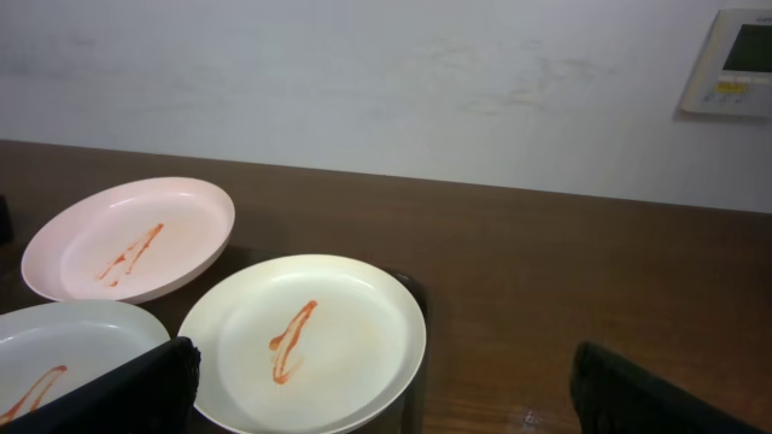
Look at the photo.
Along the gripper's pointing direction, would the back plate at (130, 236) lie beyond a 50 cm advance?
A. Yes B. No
B. No

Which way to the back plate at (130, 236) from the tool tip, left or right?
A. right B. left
B. left

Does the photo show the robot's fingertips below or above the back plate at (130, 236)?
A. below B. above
A. below

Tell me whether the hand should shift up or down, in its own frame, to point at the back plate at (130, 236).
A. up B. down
B. down

